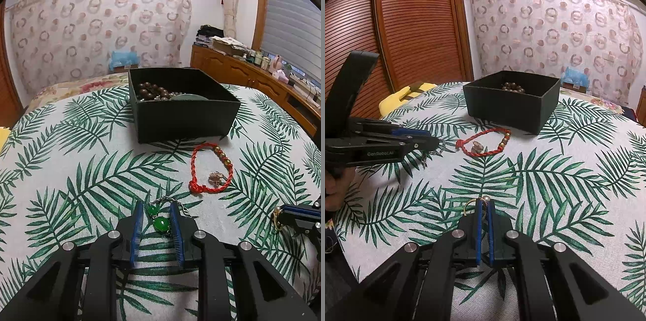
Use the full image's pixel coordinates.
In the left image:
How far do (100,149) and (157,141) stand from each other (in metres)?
0.07

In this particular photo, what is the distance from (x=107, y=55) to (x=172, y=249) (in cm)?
208.9

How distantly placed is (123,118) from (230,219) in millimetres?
189

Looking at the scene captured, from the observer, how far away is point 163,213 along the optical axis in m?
0.13

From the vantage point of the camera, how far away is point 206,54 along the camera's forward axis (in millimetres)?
1553

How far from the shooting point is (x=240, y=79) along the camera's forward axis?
4.116ft

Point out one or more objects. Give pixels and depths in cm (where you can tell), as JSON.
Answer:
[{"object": "green bracelet", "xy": [160, 223]}, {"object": "box", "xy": [181, 116], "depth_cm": 15.9}]

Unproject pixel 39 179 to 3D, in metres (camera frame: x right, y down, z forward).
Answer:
(-0.143, 0.020, 0.138)

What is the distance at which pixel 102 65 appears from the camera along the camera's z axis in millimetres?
1569

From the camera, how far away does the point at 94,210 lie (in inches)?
4.84

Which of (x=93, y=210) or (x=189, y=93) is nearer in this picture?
(x=93, y=210)

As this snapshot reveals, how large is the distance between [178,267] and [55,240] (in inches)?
4.31

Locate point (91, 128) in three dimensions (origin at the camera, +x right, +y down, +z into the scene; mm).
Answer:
(-98, -47, 197)

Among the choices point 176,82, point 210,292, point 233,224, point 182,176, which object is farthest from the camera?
point 176,82

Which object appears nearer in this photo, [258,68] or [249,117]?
[249,117]

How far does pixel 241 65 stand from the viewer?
45.62 inches

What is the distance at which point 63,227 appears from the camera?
10.8 centimetres

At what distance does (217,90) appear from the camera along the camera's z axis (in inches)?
7.96
